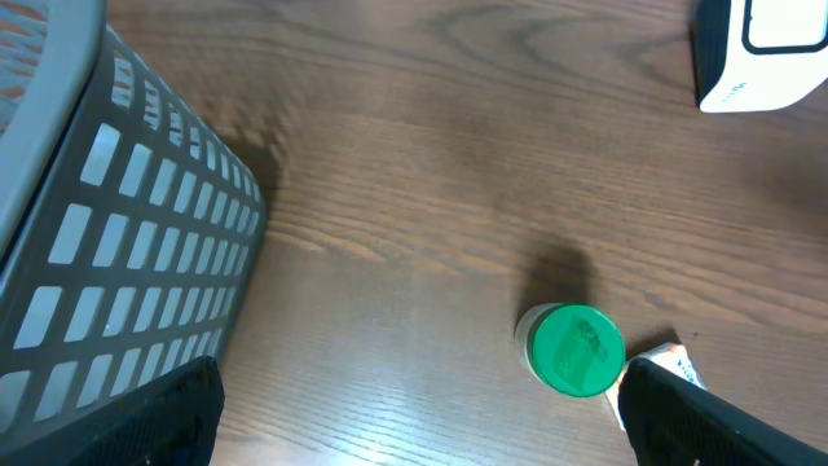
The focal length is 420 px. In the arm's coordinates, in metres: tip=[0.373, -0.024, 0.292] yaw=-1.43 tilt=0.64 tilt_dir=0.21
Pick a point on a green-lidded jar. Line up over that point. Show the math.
Green-lidded jar: at (567, 337)
Where the gripper would land: (430, 329)
Offset right in the image: about 0.099 m
Offset up in the image: about -0.001 m
Image right, in the arm's axes = (cos(yaw), sin(yaw)) = (cos(-1.43), sin(-1.43)) = (0.140, -0.990)
Image up, in the arm's axes = (-sin(yaw), cos(yaw)) = (0.990, 0.140)
Move = offset right * image right + offset up * image up = 0.099 * (0.140, -0.990) + (-0.001) * (0.990, 0.140) = (0.013, -0.098) m
New position = tip + move = (0.373, -0.024) + (0.013, -0.098) = (0.386, -0.122) m
Length of the move = sqrt(0.013^2 + (-0.098)^2) = 0.099 m
Lined up before the move (within 0.02 m)? 0.099 >= 0.02, so no
